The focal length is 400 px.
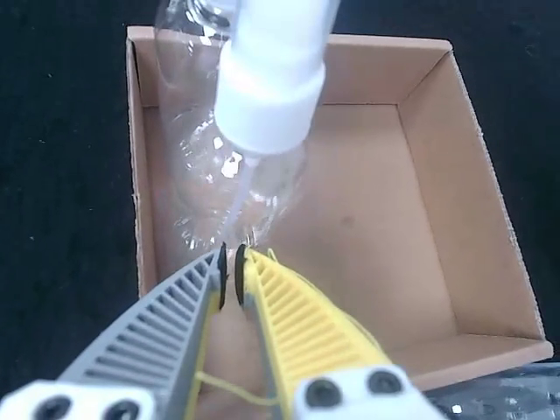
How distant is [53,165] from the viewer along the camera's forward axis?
19.7 centimetres

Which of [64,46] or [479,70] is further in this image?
[479,70]

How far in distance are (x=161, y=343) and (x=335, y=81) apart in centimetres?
18.2

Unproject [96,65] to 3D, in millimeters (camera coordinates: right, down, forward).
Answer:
(-97, -78, 222)

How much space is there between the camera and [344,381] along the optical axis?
76mm

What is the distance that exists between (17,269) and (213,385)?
0.332 ft

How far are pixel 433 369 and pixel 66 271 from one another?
6.49 inches

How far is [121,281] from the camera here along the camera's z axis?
185 mm

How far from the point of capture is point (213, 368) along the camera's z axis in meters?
0.18

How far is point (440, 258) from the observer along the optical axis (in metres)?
0.23

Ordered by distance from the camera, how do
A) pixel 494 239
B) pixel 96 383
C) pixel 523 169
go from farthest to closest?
1. pixel 523 169
2. pixel 494 239
3. pixel 96 383

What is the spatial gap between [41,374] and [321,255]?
0.14 m

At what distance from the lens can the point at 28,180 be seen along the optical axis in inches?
7.57

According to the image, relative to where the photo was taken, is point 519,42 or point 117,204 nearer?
point 117,204

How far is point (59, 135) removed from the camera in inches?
8.01

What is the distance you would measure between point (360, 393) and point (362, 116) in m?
0.20

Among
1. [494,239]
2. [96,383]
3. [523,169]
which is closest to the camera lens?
[96,383]

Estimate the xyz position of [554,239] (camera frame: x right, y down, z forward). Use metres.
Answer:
(0.179, 0.022, 0.250)

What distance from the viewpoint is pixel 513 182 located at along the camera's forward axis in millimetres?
259

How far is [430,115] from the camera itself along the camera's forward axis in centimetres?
22.8

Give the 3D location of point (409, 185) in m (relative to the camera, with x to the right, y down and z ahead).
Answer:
(0.084, -0.012, 0.240)

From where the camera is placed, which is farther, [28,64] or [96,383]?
[28,64]

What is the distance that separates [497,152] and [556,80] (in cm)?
10.4
